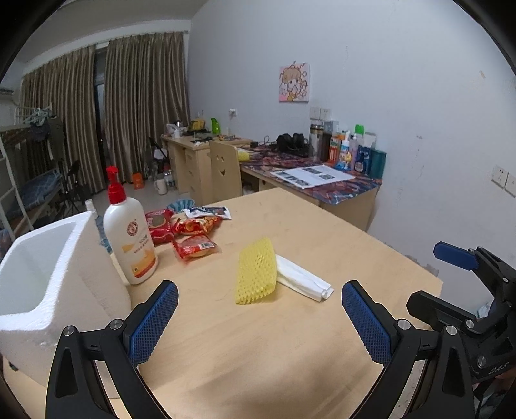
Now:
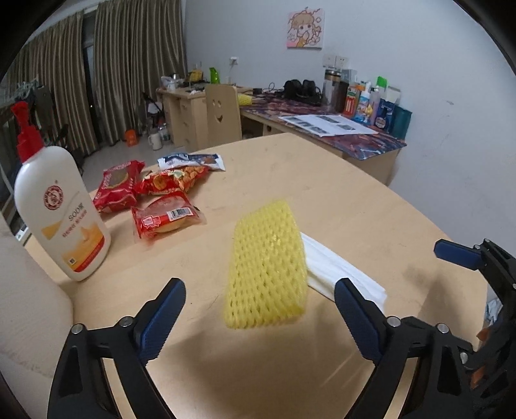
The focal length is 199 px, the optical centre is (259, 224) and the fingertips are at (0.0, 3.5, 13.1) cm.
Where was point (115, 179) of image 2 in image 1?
[156, 221]
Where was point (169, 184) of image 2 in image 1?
[196, 228]
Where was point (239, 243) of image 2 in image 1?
[242, 262]
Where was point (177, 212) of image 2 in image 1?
[204, 245]
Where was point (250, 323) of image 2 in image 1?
[248, 301]
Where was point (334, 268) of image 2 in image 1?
[296, 272]
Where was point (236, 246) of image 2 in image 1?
[240, 264]
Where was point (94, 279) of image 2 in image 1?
[146, 284]
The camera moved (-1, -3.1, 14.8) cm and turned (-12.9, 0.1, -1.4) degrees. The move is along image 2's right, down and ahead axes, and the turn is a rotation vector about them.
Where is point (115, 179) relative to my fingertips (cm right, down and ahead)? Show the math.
Same point in image 1: (156, 221)
Lens distortion: too large to triangulate
Depth by eye ≈ 23.2 cm
Right of the camera ≈ -21.4 cm
Down from the camera ≈ -6.7 cm
From the fingertips = (right, down, depth) - fingertips = (-21.4, -6.7, 23.2) - (0.0, 3.5, 13.1) = (-21.4, -10.2, 10.1) cm
Between the fingers? no
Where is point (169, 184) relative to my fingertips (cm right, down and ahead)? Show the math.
Same point in image 1: (196, 228)
Lens distortion: too large to triangulate
Depth by eye ≈ 25.0 cm
Right of the camera ≈ -12.4 cm
Down from the camera ≈ -5.5 cm
From the fingertips = (right, down, depth) - fingertips = (-12.4, -5.5, 25.0) - (0.0, 3.5, 13.1) = (-12.4, -9.0, 11.9) cm
Between the fingers? no
